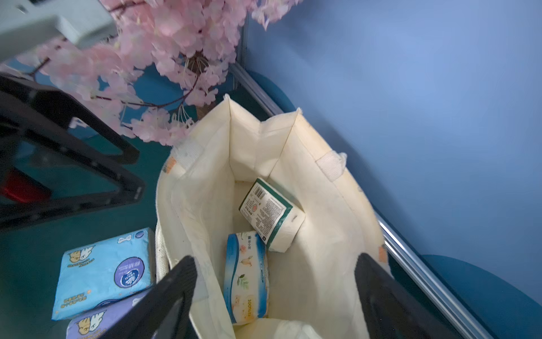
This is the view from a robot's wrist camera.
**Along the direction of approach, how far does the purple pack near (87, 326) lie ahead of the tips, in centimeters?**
9.8 centimeters in the pointing direction.

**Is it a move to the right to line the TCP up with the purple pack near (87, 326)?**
No.

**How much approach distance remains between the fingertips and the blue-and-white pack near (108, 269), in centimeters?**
16.3 centimeters or so.

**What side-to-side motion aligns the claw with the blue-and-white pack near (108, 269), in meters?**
From here, 0.295 meters left.

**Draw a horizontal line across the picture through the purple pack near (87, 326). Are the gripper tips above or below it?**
In the picture, the gripper tips are above the purple pack near (87, 326).

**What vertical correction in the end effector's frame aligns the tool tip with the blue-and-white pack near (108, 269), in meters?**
Move 0.225 meters down.

